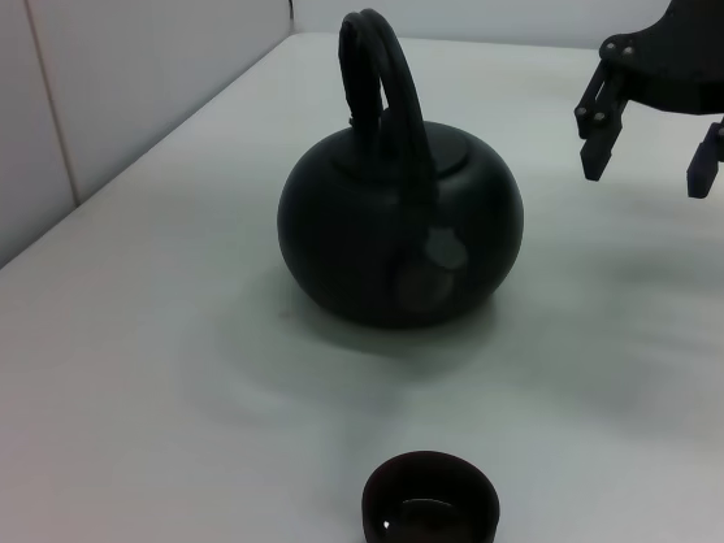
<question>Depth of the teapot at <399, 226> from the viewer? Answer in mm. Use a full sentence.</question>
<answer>The distance between the lens and the teapot at <399, 226> is 366 mm.</answer>
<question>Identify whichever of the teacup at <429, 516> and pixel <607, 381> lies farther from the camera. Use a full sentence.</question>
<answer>Comparing the teacup at <429, 516> with pixel <607, 381>, the object at greater depth is pixel <607, 381>.</answer>
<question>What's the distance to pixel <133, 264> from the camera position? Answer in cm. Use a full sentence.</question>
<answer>The depth of pixel <133, 264> is 49.2 cm.</answer>
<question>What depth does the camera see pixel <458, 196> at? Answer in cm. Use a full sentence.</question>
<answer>Looking through the camera, pixel <458, 196> is about 37.6 cm away.</answer>
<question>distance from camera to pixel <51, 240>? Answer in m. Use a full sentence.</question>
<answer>Pixel <51, 240> lies at roughly 0.517 m from the camera.</answer>
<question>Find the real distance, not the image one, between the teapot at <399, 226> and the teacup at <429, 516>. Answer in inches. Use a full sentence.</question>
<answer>The vector from the teapot at <399, 226> to the teacup at <429, 516> has a length of 5.1 in.</answer>
